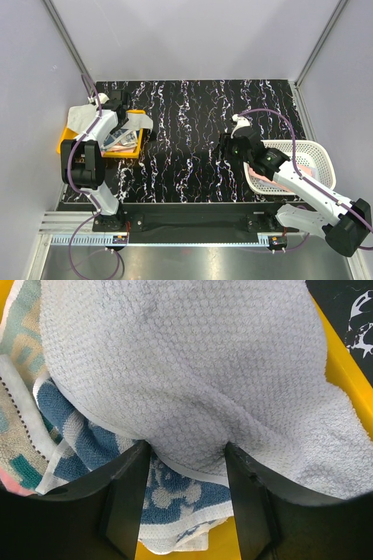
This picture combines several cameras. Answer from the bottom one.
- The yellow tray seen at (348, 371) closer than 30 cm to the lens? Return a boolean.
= true
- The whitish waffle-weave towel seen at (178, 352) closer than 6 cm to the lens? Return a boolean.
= false
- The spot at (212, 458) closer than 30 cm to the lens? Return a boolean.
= true
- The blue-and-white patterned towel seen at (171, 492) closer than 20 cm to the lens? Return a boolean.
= true
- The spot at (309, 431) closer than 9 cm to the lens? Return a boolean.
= false
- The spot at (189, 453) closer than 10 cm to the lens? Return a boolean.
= false
